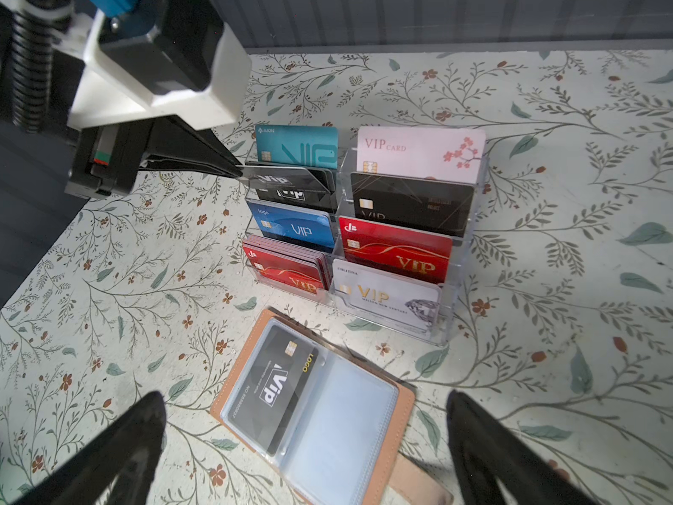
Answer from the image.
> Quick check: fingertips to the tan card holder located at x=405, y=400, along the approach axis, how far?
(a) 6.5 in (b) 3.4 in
(b)
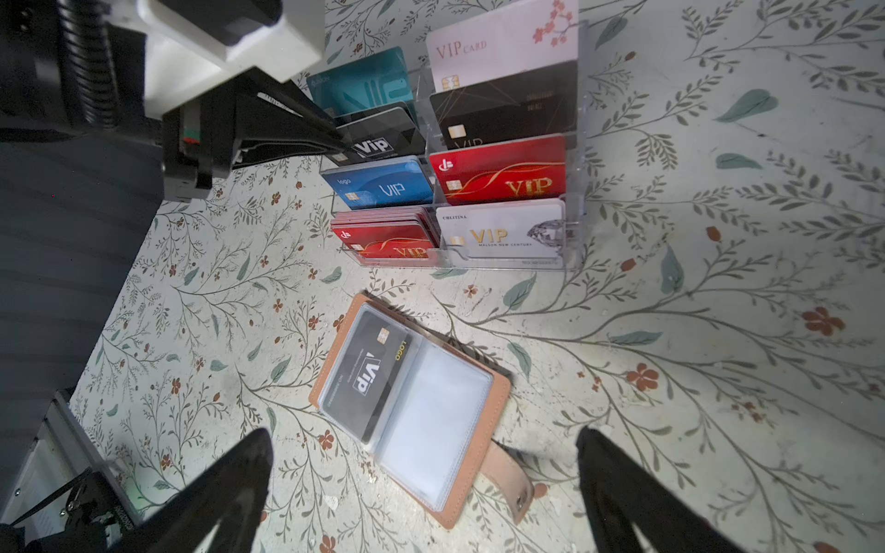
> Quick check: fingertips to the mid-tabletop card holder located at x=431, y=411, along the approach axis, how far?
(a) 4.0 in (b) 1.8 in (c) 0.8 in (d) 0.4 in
(a)
